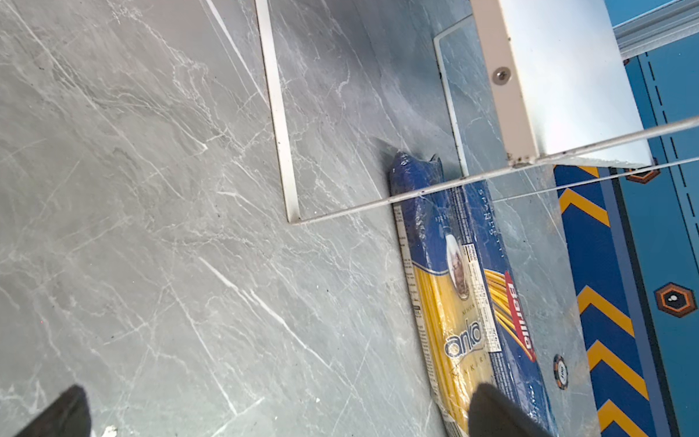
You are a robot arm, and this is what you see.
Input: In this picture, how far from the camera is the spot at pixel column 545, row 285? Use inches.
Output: ~24.8 in
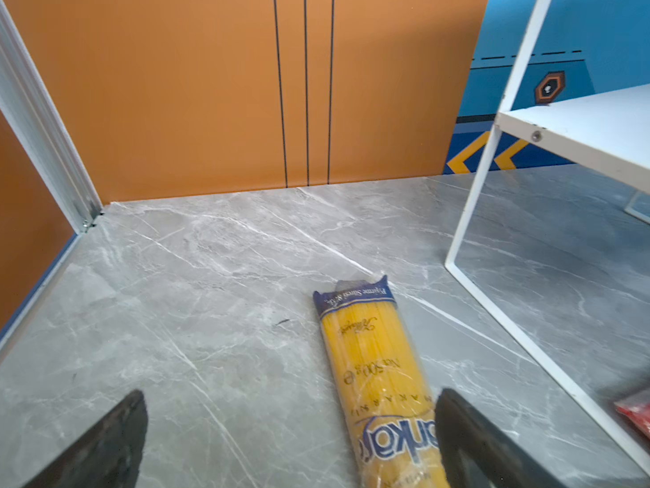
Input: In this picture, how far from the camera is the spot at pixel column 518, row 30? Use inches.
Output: ~17.0 in
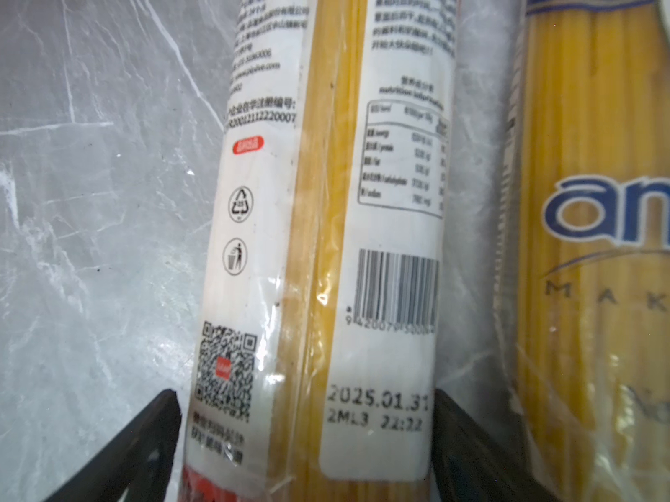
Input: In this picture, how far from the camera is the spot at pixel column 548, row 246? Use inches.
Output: ~3.5 in
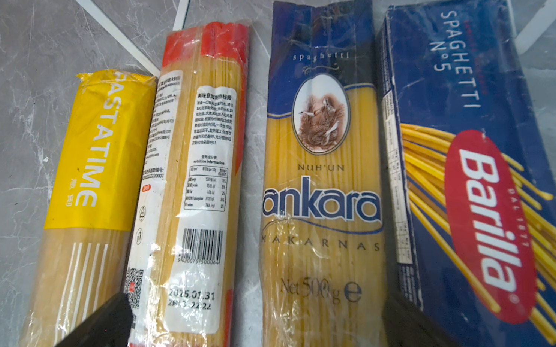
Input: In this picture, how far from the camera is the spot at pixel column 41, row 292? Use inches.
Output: ~7.0 in
